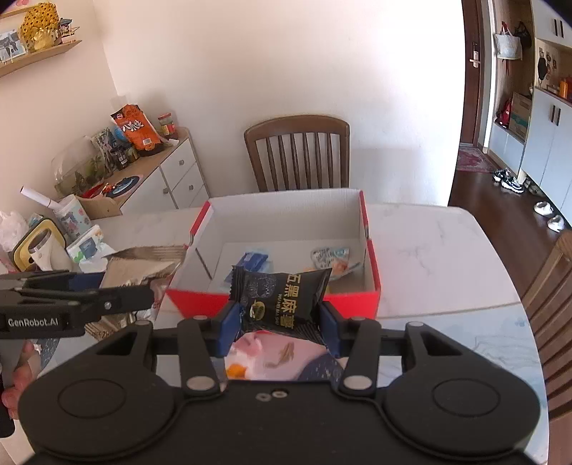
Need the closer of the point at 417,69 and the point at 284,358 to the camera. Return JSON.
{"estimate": "point at 284,358"}
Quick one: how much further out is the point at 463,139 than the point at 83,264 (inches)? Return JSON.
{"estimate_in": 70.6}
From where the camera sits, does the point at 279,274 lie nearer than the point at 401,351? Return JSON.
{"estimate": false}
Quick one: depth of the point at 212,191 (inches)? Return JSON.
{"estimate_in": 55.4}
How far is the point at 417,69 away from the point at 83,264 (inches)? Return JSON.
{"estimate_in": 53.8}
